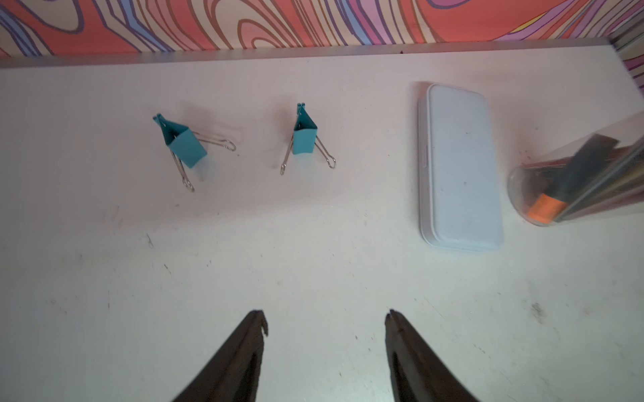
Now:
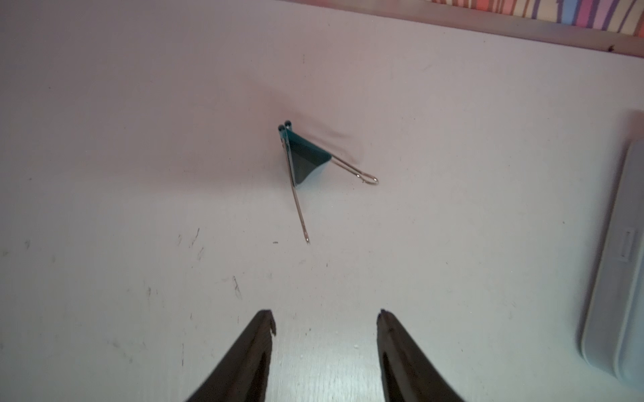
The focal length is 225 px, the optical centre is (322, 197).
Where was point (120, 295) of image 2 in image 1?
[57, 264]
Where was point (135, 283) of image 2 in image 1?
[69, 253]
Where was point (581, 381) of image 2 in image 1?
[433, 262]
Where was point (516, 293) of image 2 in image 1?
[366, 208]
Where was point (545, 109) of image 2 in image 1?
[359, 91]
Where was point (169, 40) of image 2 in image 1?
[93, 94]
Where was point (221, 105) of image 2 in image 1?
[132, 125]
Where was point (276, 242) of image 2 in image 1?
[178, 205]
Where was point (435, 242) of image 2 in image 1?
[298, 184]
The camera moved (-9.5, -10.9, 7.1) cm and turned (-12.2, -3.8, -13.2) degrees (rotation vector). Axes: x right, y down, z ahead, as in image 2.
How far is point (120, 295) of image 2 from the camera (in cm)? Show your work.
In image 1: (57, 264)
Lens distortion: small
Without the rotation = (57, 264) rotated by (12.2, 3.8, 13.2) degrees = (90, 157)
Parallax in y = 157 − 295 = -138 px
Pixels from centre = 157 − 197 = -40 px
Depth = (focal length × move down − pixels from centre × move ahead) / parallax = (225 × (-10.9) − (-40) × 7.1) / (-138) = (-2452.5 − (-284)) / (-138) = -2168.5 / (-138) = 15.7 cm
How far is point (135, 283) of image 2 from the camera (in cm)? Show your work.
In image 1: (69, 253)
Lens distortion: small
Without the rotation = (69, 253) rotated by (12.2, 3.8, 13.2) degrees = (101, 149)
Parallax in y = 149 − 283 = -134 px
Pixels from centre = 149 − 197 = -48 px
Depth = (focal length × move down − pixels from centre × move ahead) / parallax = (225 × (-10.9) − (-48) × 7.1) / (-134) = (-2452.5 − (-340.8)) / (-134) = -2111.7 / (-134) = 15.8 cm
